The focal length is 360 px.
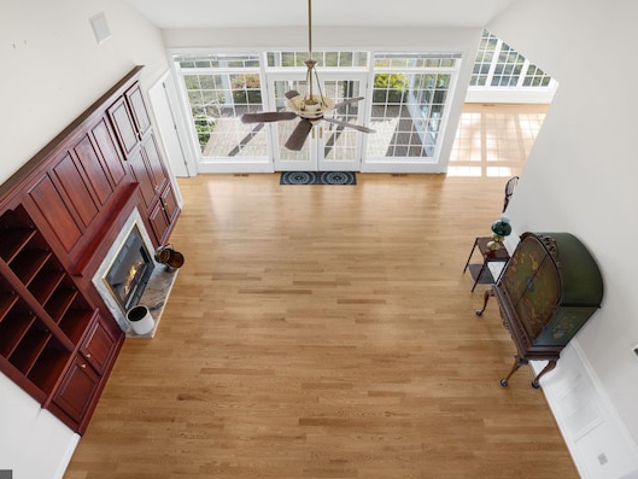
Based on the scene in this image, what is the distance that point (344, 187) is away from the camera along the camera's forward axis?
6573 mm

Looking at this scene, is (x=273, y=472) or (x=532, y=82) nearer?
(x=273, y=472)

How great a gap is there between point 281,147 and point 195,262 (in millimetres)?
2792

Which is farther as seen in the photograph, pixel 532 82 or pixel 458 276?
pixel 532 82

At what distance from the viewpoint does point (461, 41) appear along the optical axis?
5453 mm

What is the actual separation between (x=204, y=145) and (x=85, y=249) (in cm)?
379

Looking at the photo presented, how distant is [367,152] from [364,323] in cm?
361

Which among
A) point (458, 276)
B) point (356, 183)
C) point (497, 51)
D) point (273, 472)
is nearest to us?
point (273, 472)

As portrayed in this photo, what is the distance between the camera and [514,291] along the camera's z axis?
12.1 ft

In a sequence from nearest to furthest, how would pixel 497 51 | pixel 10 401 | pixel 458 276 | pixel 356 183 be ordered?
1. pixel 10 401
2. pixel 458 276
3. pixel 356 183
4. pixel 497 51

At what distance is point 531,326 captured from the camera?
336 cm

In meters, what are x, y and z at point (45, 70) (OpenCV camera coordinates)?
(-2.36, -1.46, 3.11)

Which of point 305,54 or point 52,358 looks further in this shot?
point 305,54

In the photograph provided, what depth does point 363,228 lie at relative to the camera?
18.7 feet

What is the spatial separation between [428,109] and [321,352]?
179 inches

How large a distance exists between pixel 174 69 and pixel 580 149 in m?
5.60

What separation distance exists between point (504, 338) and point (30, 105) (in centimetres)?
519

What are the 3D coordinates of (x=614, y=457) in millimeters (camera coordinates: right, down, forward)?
(2341, 1732, 2918)

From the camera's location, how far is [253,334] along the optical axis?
4272mm

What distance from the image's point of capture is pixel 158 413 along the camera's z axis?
3.59m

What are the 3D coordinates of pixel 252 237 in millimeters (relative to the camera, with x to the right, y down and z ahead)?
(-1024, -36, 5581)

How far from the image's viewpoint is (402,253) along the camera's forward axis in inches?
207

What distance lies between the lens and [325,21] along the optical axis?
16.8ft
